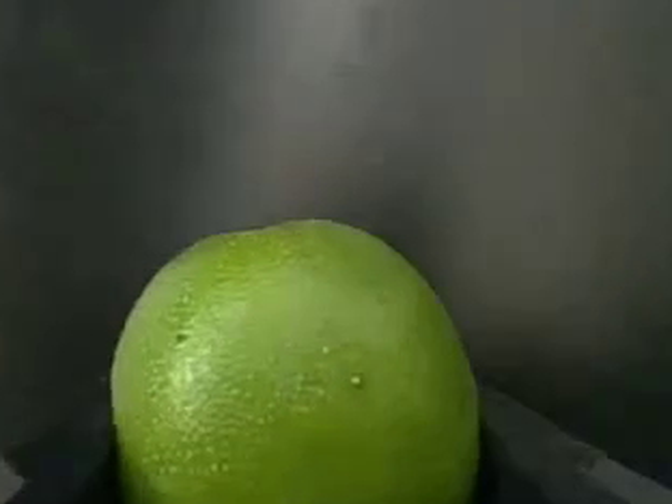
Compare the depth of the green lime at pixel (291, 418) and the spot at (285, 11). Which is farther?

the spot at (285, 11)

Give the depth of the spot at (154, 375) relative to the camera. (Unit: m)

0.076m

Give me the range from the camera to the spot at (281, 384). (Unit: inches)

2.9in

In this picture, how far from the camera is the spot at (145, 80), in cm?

11.7cm

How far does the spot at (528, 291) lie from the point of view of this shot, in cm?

11.6cm

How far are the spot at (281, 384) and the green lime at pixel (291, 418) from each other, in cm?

0.4cm

